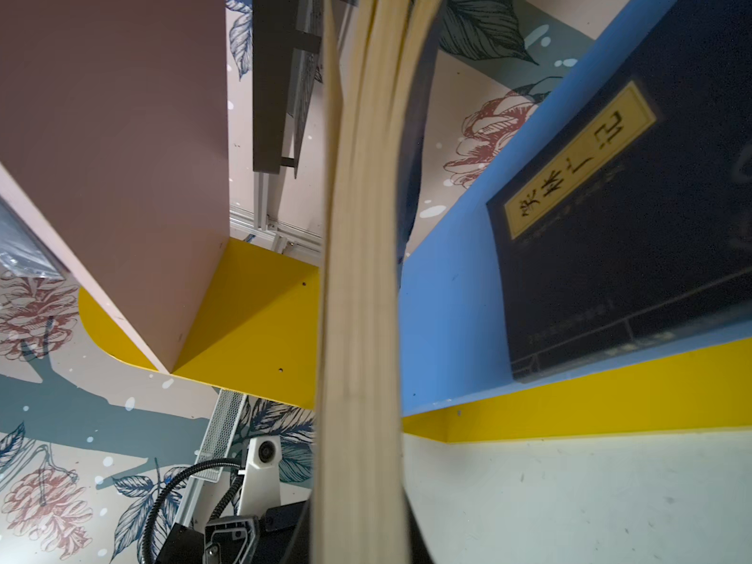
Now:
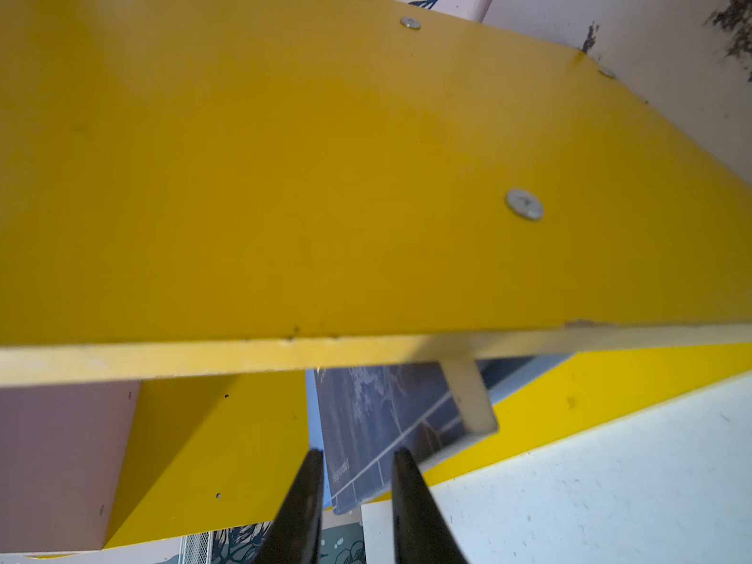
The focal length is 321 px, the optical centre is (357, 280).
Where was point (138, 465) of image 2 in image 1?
[214, 313]
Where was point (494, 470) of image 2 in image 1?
[620, 441]
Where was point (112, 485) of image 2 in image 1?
[190, 320]
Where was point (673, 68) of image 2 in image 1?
out of view
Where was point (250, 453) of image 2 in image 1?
[316, 344]
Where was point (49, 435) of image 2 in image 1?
[175, 232]
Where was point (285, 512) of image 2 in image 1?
on the gripper
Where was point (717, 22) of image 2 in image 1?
out of view
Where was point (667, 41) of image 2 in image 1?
out of view
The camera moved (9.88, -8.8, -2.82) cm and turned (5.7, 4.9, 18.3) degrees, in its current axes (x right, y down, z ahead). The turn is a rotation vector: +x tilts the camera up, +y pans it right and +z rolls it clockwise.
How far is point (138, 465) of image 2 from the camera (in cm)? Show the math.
Match in image 1: (214, 313)
Lens distortion: small, but non-square pixels can throw off triangulation
Depth by eye ≈ 43.8 cm
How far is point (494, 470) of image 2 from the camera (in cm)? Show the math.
Match in image 1: (620, 441)
Lens distortion: small, but non-square pixels can throw off triangulation
Depth by eye ≈ 30.2 cm
